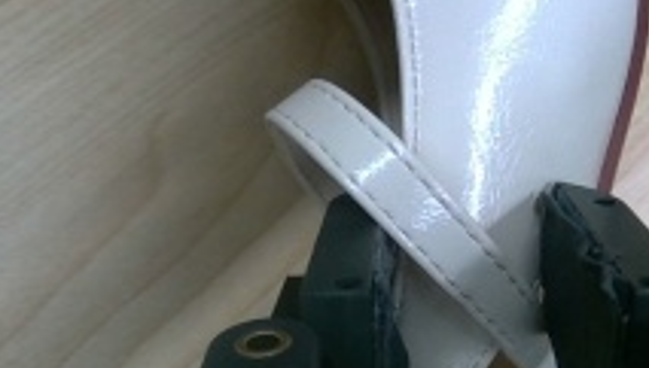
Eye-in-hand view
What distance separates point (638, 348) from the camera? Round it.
about 7cm
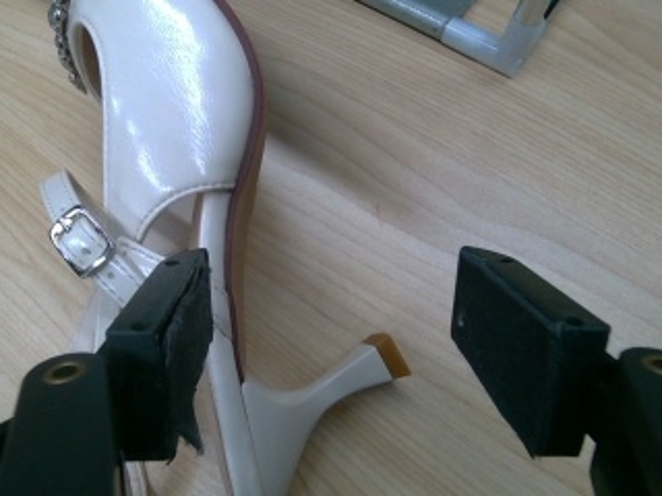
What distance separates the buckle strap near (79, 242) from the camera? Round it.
about 11cm
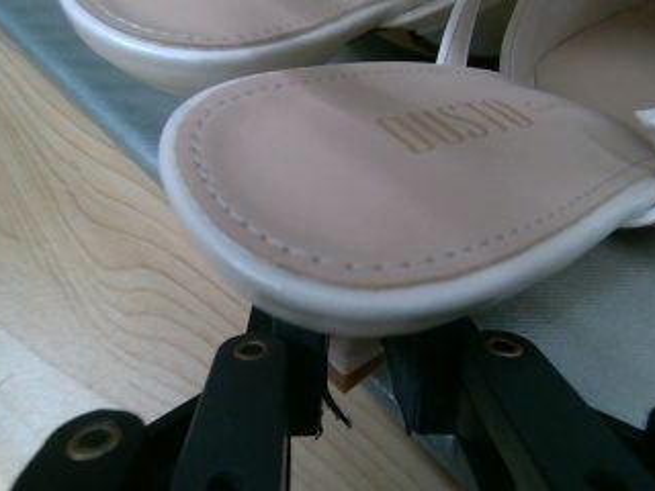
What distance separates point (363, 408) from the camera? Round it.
about 12cm
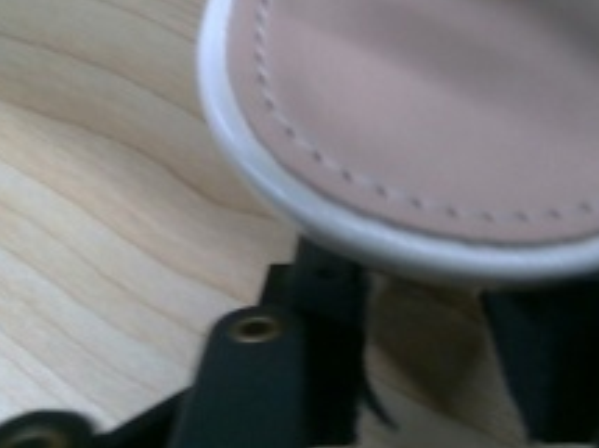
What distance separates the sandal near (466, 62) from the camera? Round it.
about 8cm
